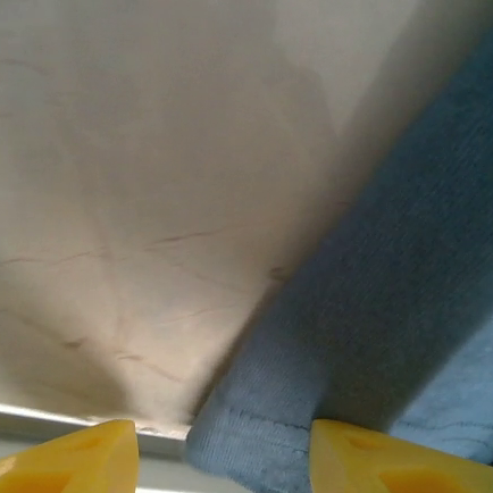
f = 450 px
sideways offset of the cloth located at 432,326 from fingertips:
3.6 centimetres right
